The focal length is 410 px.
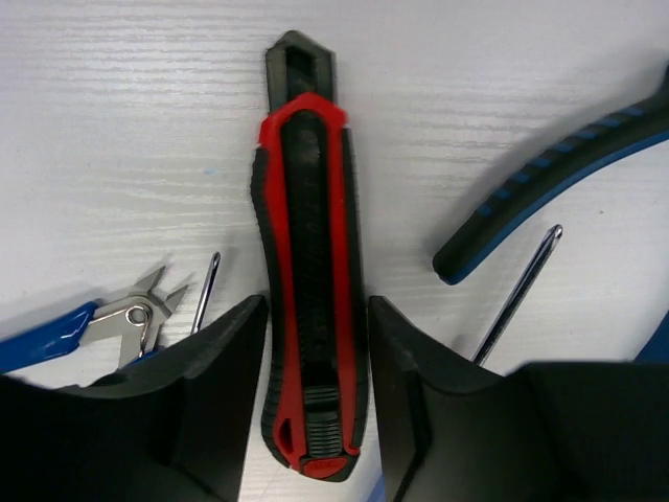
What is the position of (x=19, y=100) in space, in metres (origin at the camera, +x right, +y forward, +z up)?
(-0.094, 0.121, 0.047)

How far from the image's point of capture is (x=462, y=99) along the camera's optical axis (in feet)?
0.42

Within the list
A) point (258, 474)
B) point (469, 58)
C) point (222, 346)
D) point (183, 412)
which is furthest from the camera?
point (258, 474)

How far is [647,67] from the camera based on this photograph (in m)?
0.13

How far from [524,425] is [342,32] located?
11.9 cm

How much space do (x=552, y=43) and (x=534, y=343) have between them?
0.11 meters

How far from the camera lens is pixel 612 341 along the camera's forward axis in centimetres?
16.3

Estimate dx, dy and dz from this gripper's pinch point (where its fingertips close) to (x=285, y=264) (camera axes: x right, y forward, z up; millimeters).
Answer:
(-8, -22, 15)

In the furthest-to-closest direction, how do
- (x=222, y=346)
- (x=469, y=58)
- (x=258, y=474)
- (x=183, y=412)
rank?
1. (x=258, y=474)
2. (x=469, y=58)
3. (x=222, y=346)
4. (x=183, y=412)

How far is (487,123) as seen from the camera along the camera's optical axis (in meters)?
0.13

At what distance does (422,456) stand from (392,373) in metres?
0.03

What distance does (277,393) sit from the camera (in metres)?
0.14

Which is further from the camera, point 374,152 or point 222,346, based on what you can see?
point 374,152

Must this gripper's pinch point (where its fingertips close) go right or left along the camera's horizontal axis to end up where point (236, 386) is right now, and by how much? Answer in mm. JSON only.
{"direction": "left", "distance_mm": 18}

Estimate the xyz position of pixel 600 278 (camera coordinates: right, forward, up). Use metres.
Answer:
(0.102, 0.153, -0.008)

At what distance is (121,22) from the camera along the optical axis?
11.6 centimetres

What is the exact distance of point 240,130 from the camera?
0.13 m

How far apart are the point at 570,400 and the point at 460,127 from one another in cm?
11.5

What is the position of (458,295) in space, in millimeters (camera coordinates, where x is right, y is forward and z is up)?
(48, 152, -14)

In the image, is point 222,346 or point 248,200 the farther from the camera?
point 248,200

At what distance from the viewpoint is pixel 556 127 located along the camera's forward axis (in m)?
0.13

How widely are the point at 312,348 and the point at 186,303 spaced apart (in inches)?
1.90

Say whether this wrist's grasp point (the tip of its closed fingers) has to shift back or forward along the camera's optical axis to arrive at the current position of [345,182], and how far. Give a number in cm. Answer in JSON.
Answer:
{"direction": "back", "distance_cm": 2.7}

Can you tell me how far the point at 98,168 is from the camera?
0.424 ft

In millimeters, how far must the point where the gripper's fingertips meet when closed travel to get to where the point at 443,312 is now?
48

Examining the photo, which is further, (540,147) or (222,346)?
(540,147)
